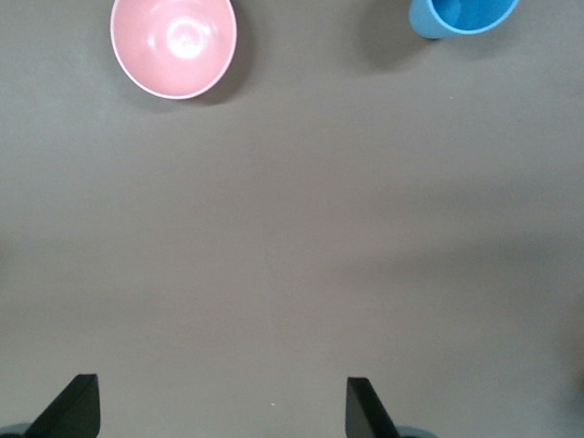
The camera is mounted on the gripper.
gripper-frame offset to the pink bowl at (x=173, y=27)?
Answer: 8 centimetres to the left; 26 centimetres up; 35 centimetres forward.
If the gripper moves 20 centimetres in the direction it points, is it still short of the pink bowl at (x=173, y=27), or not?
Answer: Yes.
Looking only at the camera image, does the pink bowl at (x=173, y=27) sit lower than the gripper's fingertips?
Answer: No.
